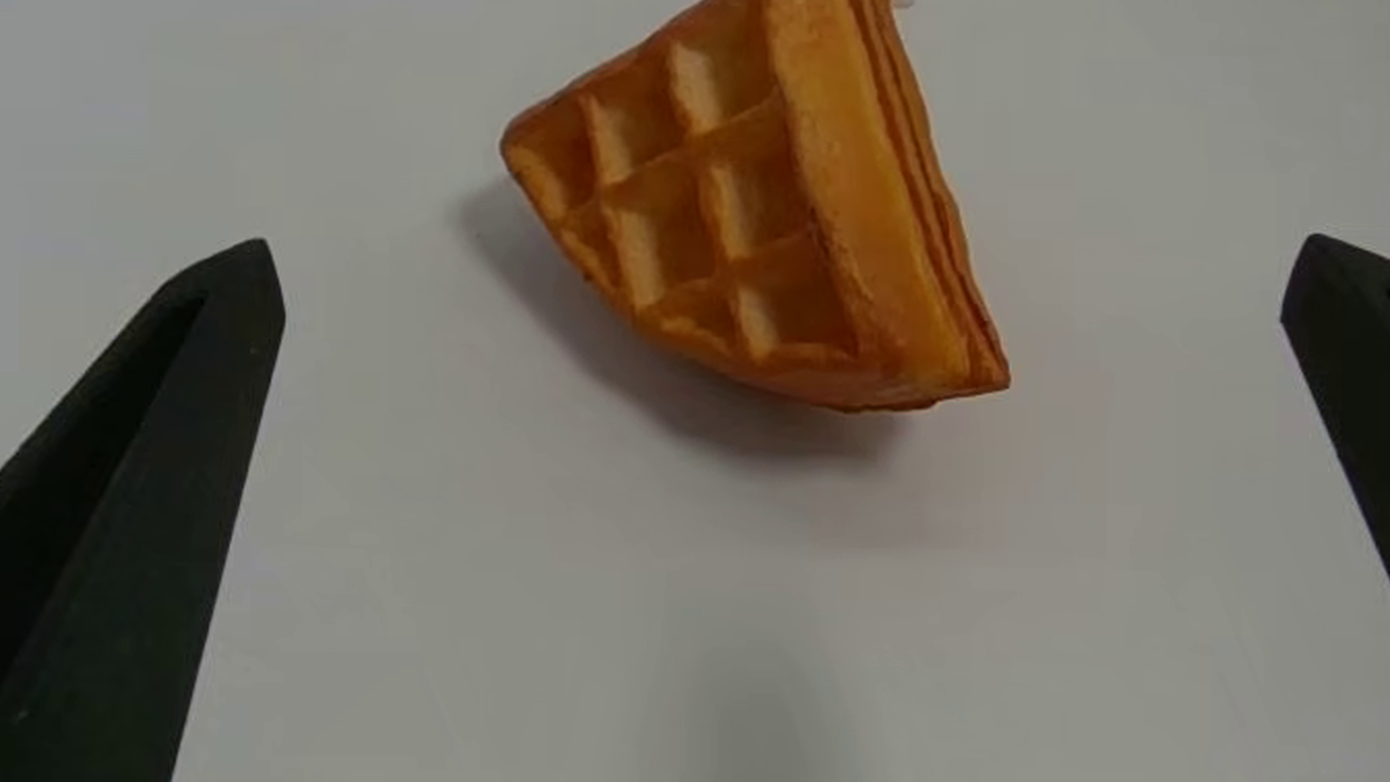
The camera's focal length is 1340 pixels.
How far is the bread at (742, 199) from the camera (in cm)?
24.2
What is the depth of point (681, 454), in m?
0.244
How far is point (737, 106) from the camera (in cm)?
24.2
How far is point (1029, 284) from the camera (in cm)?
28.0
